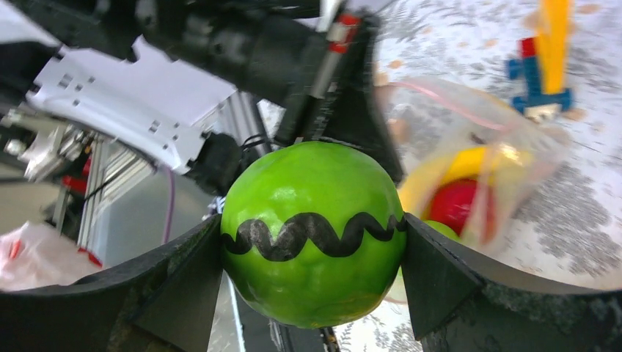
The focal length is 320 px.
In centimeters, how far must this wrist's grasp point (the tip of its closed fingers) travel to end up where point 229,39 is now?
12.0

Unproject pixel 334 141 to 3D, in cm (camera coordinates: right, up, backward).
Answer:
(1.4, 2.6, -22.1)

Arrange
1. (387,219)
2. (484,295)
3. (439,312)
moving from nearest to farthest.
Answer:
(484,295)
(439,312)
(387,219)

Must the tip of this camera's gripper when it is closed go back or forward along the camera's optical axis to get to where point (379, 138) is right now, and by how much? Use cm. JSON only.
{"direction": "forward", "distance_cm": 7.3}

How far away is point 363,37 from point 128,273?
16.0 centimetres

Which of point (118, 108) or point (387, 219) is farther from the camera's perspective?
point (118, 108)

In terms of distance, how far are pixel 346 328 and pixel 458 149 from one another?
0.277 meters

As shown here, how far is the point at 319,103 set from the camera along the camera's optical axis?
7.60 inches

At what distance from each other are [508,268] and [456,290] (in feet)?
0.047

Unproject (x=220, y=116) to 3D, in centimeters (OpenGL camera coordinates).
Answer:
(-22.4, 15.1, -75.7)

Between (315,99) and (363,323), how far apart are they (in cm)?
30.6

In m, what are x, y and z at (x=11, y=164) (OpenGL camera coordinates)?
(-1.201, 0.060, -1.246)

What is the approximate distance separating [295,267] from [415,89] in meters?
0.469

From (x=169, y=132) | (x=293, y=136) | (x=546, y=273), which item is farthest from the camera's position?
(x=169, y=132)

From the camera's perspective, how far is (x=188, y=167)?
1.460ft

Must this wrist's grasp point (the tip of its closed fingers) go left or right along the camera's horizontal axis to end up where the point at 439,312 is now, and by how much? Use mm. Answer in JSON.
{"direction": "right", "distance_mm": 37}

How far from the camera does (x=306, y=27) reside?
189 mm

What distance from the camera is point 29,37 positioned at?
0.340 meters

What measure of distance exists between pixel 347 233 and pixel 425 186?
0.283 meters

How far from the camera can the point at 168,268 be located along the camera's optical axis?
0.281ft

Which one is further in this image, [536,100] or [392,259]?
[536,100]

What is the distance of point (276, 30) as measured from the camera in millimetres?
187

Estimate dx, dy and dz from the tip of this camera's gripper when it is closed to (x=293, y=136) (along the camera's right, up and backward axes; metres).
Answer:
(-0.013, 0.046, -0.055)

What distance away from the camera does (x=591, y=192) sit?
33.4 cm

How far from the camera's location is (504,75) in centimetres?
44.5

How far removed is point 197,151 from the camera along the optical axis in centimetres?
45.2

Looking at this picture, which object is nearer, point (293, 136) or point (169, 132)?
point (293, 136)
